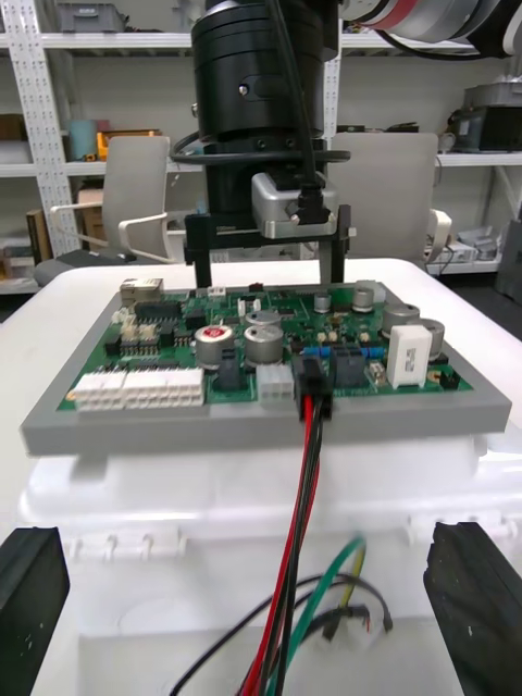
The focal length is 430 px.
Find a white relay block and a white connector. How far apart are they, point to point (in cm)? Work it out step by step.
White relay block: pixel (408, 356), depth ≈ 17.7 cm
White connector: pixel (271, 383), depth ≈ 17.2 cm
Difference across the image ≈ 5.8 cm
Depth difference = 17.7 - 17.2 = 0.5 cm
Total distance = sqrt(difference across the image^2 + depth difference^2) = sqrt(5.8^2 + 0.5^2) = 5.8 cm
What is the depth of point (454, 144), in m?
2.609
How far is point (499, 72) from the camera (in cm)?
254.4
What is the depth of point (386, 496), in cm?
18.8
